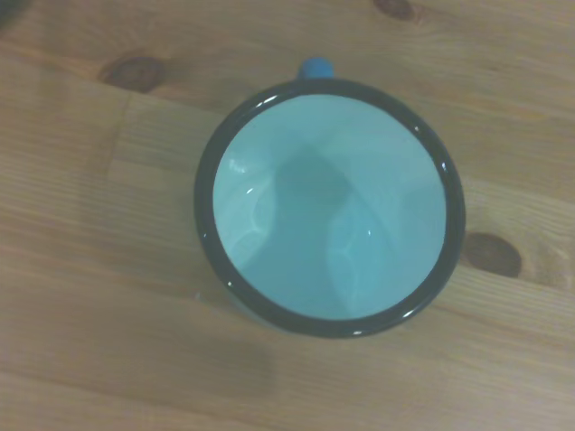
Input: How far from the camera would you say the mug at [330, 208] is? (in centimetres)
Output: Approx. 26.4 centimetres
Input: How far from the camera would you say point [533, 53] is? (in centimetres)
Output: Approx. 30.7 centimetres
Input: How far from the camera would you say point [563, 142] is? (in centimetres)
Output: Approx. 29.5 centimetres
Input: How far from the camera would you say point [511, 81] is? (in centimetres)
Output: Approx. 30.0 centimetres
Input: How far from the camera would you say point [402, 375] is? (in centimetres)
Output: Approx. 25.3 centimetres
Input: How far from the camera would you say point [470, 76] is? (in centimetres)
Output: Approx. 29.8 centimetres
